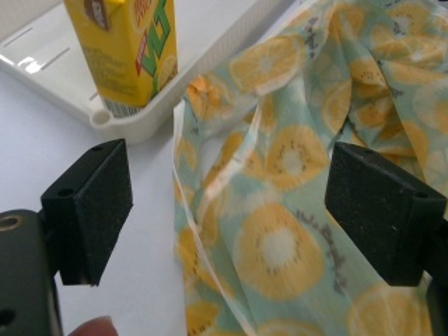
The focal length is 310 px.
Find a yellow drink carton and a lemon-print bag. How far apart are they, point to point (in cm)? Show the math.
Yellow drink carton: at (125, 28), depth ≈ 17.8 cm
Lemon-print bag: at (375, 76), depth ≈ 22.1 cm
Difference across the image ≈ 17.2 cm
Depth difference = 22.1 − 17.8 = 4.3 cm
Distance = √(difference across the image² + depth difference²) = √(17.2² + 4.3²) = 17.7 cm
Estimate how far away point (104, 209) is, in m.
0.088
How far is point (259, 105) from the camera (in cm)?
20.9
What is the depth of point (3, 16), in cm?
29.5
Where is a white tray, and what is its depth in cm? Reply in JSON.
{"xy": [16, 34], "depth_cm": 30.8}
